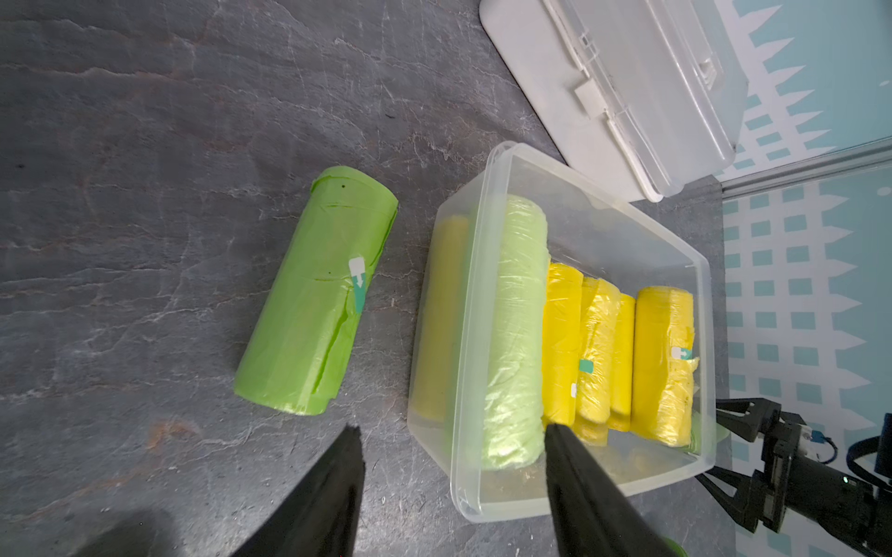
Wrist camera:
If the slim yellow roll at (664, 364) and the green roll at (295, 358) were packed in a box in reverse order from how the photo shows them, which side would the green roll at (295, 358) be on, left or right? Answer in JSON.
=> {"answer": "right"}
Moving straight at a fixed speed, which of the slim yellow roll at (664, 364) or the green roll at (295, 358) would take the camera more seconds to touch? Answer in JSON.
=> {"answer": "the slim yellow roll"}
In a depth map from this camera where larger values mean farther, would the green roll at (295, 358) have a smaller value than the slim yellow roll at (664, 364)? Answer in JSON.
=> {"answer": "yes"}
A person stands across from the camera looking straight at it. To that person, is the green roll at (295, 358) on the left or right side of the slim yellow roll at (664, 364)? Answer in JSON.
=> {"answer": "right"}
